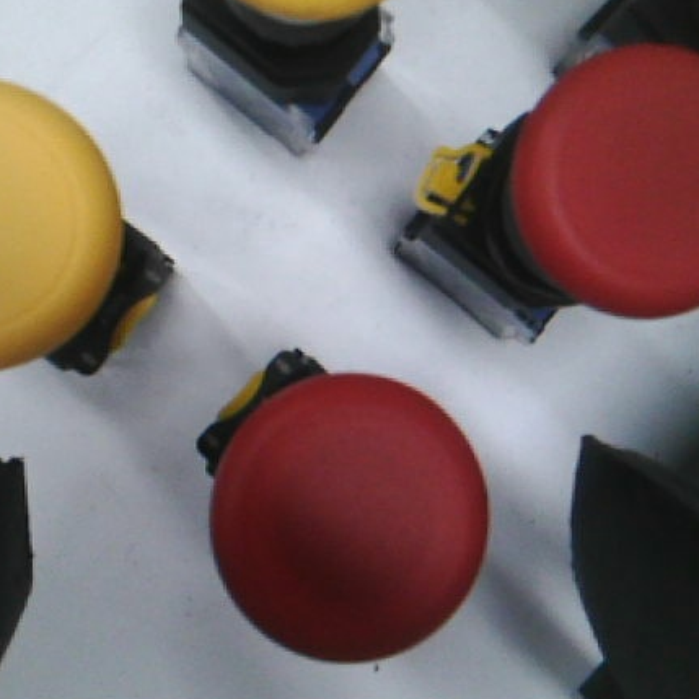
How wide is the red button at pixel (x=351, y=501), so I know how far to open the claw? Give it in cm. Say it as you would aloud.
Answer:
Four centimetres.
